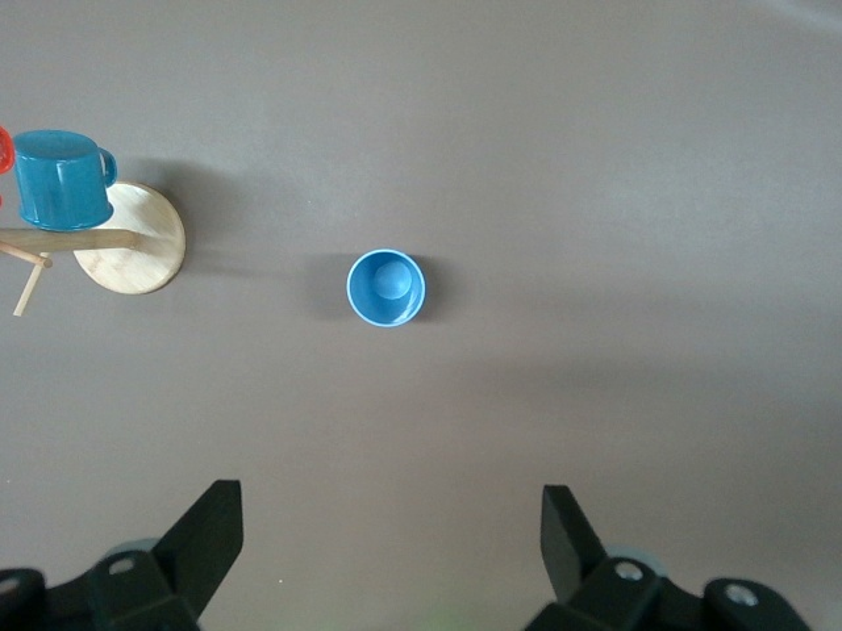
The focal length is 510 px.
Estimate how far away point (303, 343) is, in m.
0.625
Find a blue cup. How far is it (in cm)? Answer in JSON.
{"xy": [66, 174], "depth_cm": 44.1}
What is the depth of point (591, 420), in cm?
64.7
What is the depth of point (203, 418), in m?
0.641
